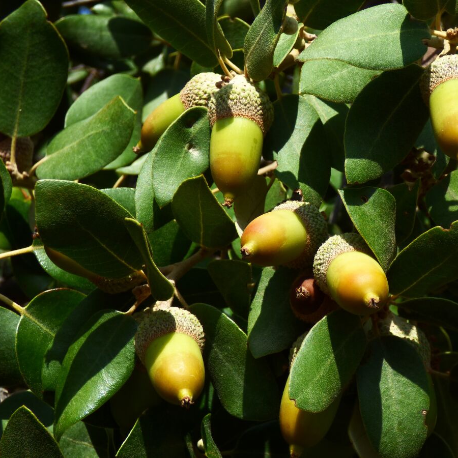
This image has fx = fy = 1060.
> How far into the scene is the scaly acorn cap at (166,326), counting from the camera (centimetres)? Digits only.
24.7
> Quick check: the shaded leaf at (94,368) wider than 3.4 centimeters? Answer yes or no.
no
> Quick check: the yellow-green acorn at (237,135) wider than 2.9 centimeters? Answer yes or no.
no
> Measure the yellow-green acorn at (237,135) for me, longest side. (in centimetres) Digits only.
3.0
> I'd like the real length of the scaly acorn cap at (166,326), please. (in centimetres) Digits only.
1.5
